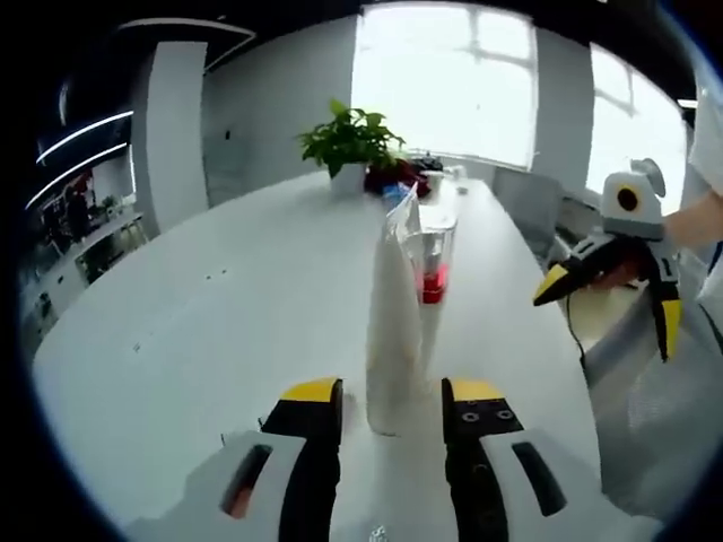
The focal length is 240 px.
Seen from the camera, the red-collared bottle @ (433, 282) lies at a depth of 14 centimetres.
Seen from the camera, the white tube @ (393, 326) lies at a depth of 8 centimetres.
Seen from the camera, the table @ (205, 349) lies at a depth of 23 centimetres.
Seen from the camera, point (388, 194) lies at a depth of 70 centimetres.
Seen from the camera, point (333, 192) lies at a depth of 87 centimetres.
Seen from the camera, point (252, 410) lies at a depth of 18 centimetres.
